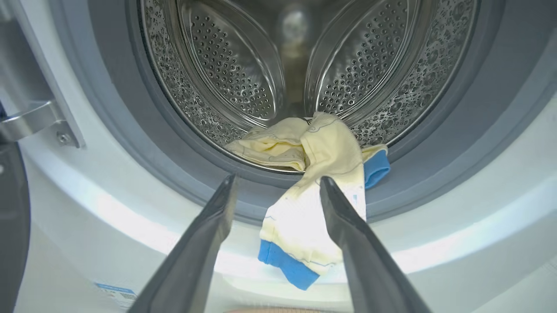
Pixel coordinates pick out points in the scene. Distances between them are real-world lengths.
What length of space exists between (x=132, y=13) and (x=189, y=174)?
0.141 metres

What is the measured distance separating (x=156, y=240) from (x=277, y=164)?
0.162 meters

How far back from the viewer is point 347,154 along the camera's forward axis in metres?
0.252

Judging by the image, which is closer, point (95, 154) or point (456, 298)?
point (95, 154)

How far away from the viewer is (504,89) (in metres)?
0.146

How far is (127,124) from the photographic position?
0.160 meters

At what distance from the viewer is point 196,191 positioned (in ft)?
0.646

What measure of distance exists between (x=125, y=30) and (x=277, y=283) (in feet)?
0.969

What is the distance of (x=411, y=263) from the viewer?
0.761 feet

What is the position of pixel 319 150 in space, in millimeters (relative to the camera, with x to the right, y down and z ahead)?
(52, -1, 276)

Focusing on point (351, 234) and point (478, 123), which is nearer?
point (351, 234)

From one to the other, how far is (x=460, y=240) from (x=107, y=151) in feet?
1.126

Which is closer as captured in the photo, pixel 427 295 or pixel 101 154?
pixel 101 154

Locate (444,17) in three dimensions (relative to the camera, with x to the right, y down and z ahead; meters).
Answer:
(0.282, -0.229, 0.348)

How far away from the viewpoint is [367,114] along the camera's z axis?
19.35 inches

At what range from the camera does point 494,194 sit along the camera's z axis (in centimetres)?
18.9

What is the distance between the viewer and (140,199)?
0.201 meters

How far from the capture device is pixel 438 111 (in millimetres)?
213

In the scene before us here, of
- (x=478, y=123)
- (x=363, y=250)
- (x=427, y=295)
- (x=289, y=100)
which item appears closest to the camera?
(x=363, y=250)

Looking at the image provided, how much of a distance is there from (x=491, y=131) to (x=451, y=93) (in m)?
0.063

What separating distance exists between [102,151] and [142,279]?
186 millimetres

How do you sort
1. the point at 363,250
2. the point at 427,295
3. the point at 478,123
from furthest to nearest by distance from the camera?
the point at 427,295 > the point at 478,123 > the point at 363,250

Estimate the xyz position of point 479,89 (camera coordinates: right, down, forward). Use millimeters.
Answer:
(163, -50, 167)
